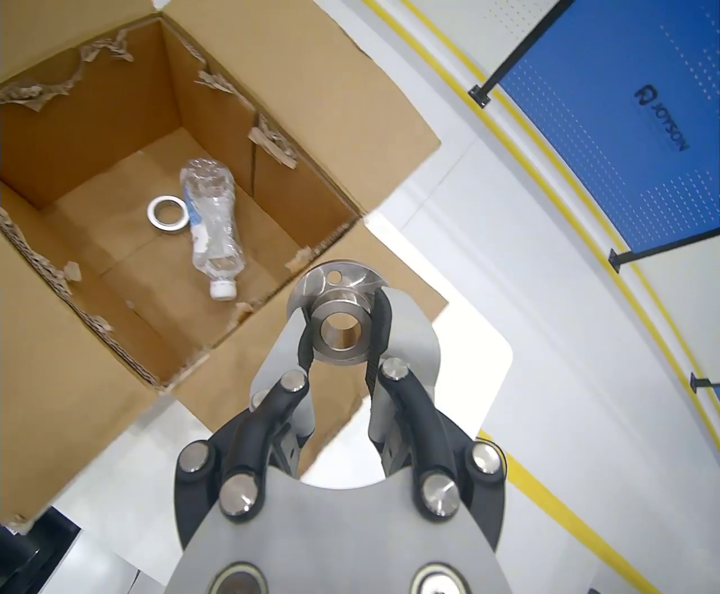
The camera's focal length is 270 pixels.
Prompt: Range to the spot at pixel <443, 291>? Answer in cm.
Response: approximately 47.4 cm

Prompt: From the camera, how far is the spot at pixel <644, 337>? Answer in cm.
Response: approximately 187.3 cm

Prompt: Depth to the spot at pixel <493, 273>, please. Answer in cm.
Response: approximately 142.7 cm

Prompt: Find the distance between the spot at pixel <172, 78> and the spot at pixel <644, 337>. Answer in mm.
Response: approximately 2910 mm

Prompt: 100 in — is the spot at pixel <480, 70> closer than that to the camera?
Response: yes

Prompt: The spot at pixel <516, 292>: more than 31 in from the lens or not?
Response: yes

